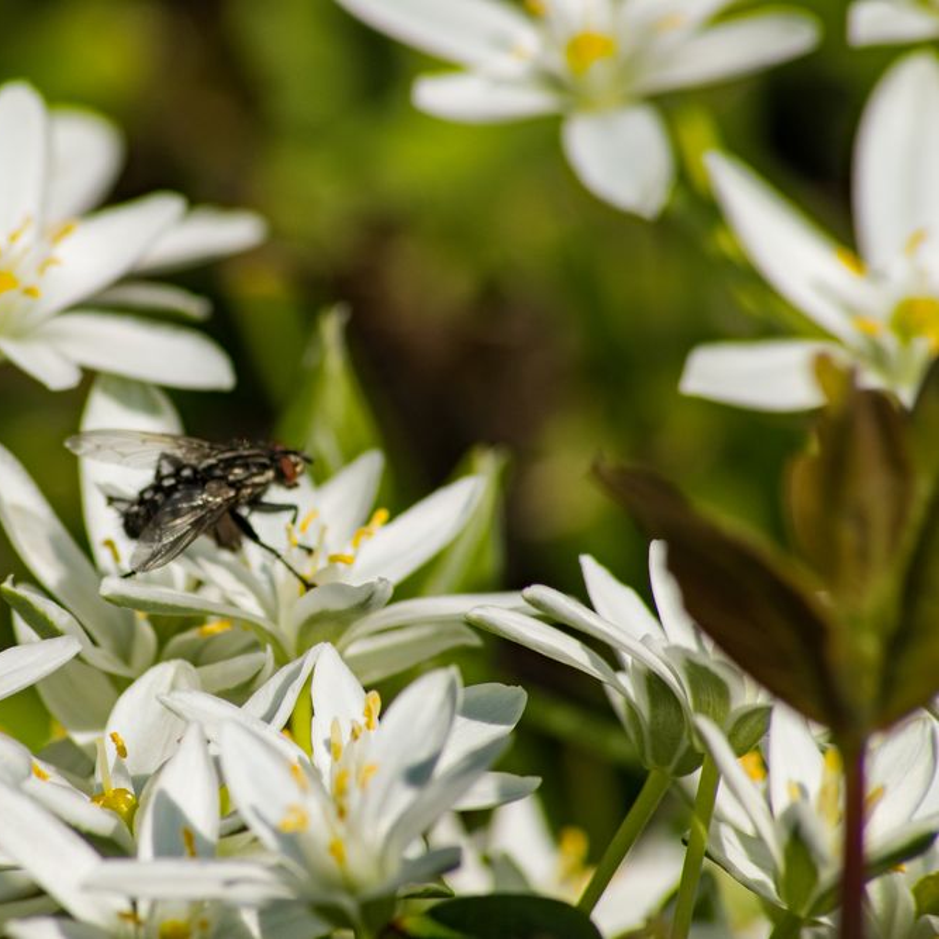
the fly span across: 0.009 m
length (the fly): 0.018 m
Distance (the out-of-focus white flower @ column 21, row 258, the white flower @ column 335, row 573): 0.042 m
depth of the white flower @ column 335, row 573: 0.188 m
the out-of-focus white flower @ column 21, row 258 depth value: 0.212 m
